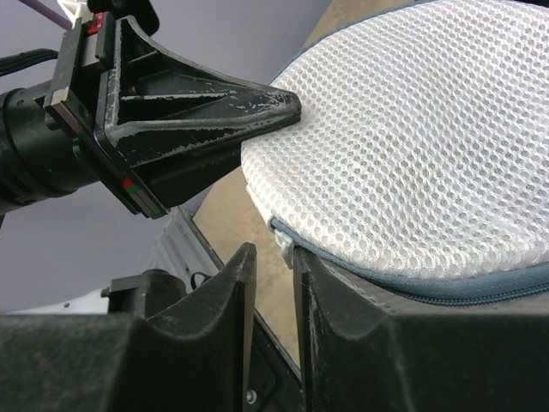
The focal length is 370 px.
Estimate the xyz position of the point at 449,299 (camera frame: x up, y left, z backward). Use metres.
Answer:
(-0.028, -0.053, -0.111)

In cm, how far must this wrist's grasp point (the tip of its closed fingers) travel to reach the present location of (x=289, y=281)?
28.1

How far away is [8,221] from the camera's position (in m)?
0.55

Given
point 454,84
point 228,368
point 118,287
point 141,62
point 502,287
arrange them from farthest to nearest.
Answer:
point 118,287, point 141,62, point 454,84, point 502,287, point 228,368

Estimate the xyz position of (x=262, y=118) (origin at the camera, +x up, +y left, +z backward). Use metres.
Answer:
(0.038, 0.005, -0.161)

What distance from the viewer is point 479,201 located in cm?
12.3

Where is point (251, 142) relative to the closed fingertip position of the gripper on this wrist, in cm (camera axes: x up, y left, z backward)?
(4.5, 1.0, -1.5)

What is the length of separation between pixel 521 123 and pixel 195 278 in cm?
45.0

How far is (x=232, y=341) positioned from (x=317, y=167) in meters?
0.09

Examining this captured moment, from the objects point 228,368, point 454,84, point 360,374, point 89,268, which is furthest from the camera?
point 89,268

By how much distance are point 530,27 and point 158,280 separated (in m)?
0.34

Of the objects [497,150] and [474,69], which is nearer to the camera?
[497,150]

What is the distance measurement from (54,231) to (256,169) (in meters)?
0.56

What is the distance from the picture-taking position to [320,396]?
0.07 meters

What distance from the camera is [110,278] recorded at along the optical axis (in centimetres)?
66.7

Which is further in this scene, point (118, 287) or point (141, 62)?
point (118, 287)

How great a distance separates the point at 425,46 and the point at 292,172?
0.09 meters

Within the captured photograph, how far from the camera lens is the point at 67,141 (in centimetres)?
17.8

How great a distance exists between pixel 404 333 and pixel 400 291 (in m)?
0.09

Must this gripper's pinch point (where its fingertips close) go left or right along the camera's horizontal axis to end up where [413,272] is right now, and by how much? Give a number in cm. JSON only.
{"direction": "right", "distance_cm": 4.2}

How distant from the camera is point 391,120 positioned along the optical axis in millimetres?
152

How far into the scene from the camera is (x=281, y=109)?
16.1 cm

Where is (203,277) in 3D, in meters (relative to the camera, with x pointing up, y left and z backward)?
(-0.103, 0.102, -0.534)

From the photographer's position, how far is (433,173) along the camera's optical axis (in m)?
0.13

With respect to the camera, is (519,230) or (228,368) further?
(519,230)

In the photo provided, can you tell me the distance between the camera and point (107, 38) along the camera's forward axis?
0.19 meters

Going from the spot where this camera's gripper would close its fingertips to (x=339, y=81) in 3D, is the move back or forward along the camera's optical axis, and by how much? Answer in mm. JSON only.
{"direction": "forward", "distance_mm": 24}
